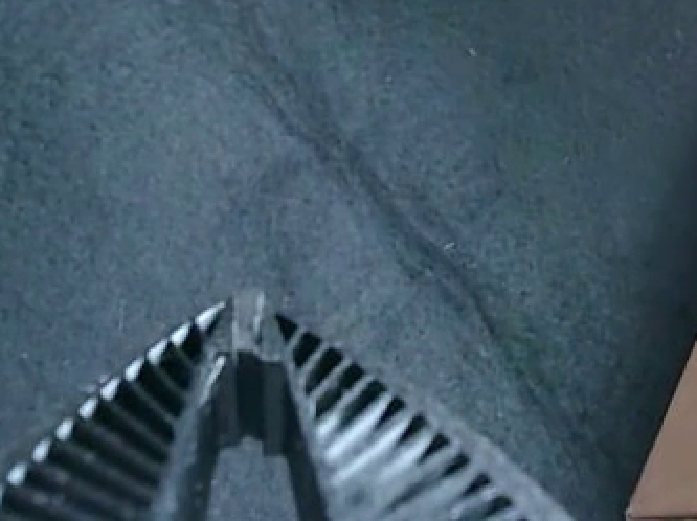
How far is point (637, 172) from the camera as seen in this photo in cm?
37.6

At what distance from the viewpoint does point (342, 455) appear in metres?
0.10

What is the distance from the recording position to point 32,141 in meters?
0.27

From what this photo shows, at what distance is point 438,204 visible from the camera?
0.33 metres

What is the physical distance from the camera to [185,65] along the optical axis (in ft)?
0.96

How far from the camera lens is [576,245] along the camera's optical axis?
0.35m

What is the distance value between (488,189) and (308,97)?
0.07m

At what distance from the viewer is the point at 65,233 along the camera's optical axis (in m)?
0.27

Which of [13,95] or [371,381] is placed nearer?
[371,381]

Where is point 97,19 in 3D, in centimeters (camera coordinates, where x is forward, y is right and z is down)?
(28.5, -7.6, -7.3)

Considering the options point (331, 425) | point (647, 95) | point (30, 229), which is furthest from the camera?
point (647, 95)

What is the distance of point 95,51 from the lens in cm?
28.2

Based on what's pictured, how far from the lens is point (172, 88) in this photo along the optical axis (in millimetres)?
288

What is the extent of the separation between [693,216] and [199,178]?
212mm

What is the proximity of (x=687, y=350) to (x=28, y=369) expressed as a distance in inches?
9.58

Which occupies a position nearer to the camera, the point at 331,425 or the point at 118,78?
the point at 331,425

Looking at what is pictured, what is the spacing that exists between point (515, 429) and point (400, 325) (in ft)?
0.17

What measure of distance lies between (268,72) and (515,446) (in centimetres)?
14.7

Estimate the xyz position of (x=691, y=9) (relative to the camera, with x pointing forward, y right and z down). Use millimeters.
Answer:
(422, 156, -114)

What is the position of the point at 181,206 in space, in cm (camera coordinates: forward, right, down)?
(28.3, -5.0, -1.6)

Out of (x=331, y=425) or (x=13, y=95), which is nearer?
(x=331, y=425)

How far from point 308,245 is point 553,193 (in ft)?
0.35

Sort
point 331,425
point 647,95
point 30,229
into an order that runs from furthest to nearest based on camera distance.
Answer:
point 647,95, point 30,229, point 331,425
